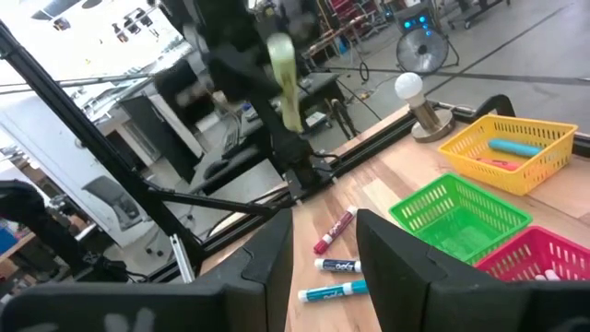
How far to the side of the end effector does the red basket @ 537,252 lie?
About 246 mm right, I think.

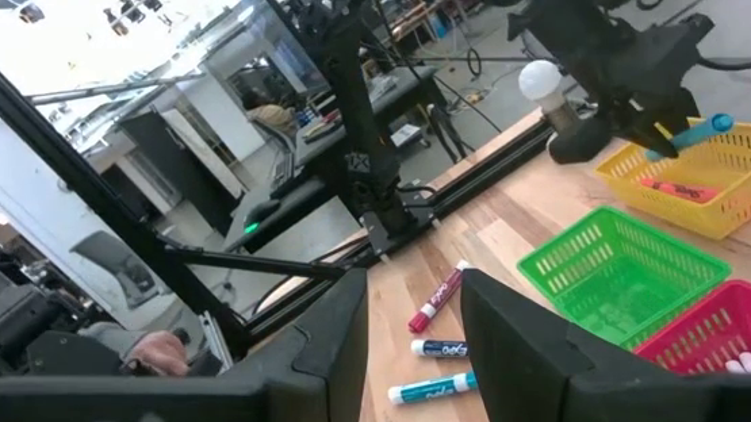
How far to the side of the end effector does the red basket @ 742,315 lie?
About 253 mm right, I think.

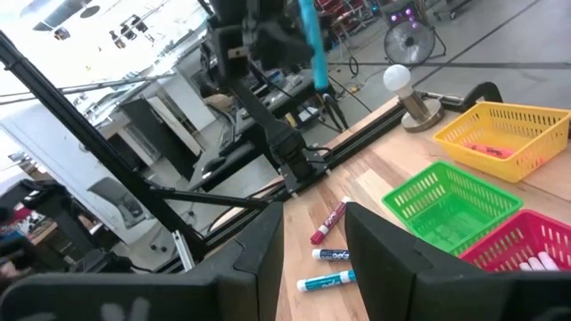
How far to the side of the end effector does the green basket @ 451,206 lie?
About 242 mm right, I think.

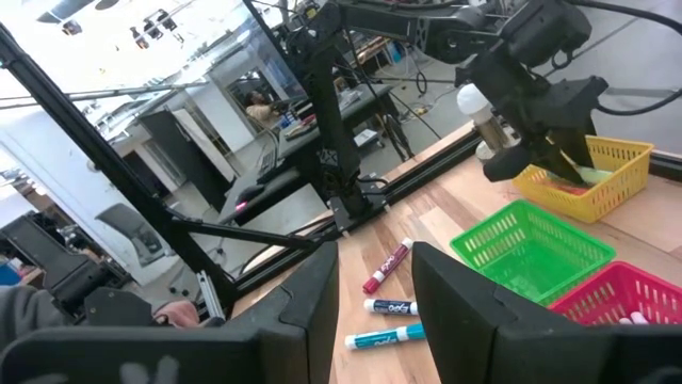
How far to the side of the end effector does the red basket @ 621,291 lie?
About 246 mm right, I think.

